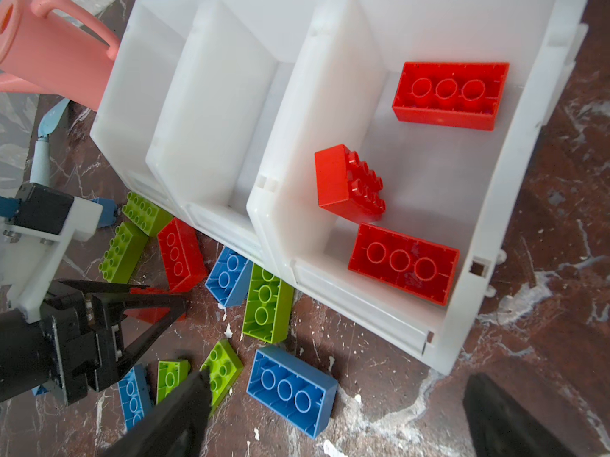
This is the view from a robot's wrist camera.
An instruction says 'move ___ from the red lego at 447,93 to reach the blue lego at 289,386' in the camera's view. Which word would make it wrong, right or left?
right

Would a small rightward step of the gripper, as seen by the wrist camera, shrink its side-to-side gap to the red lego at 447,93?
yes

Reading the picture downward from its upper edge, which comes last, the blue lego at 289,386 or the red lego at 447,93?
the blue lego

